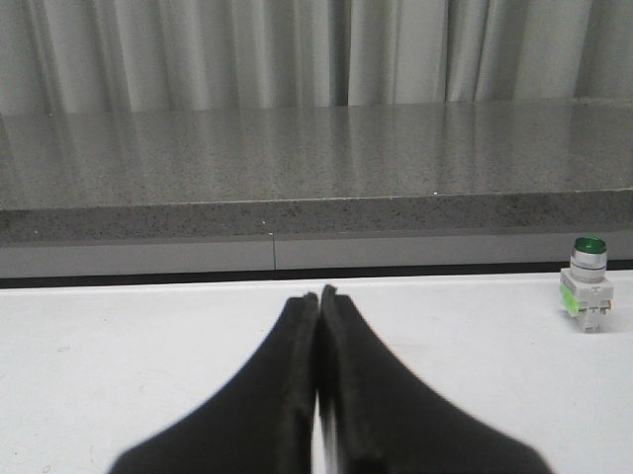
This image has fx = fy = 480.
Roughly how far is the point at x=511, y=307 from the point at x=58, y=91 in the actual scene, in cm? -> Approximately 104.7 cm.
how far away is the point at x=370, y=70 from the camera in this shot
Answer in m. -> Approximately 1.072 m.
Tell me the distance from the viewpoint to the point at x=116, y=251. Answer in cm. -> Approximately 54.3 cm.
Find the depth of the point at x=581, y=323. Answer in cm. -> Approximately 43.4 cm.
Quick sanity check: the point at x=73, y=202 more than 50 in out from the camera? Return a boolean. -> False
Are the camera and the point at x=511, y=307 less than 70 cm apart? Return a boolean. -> True
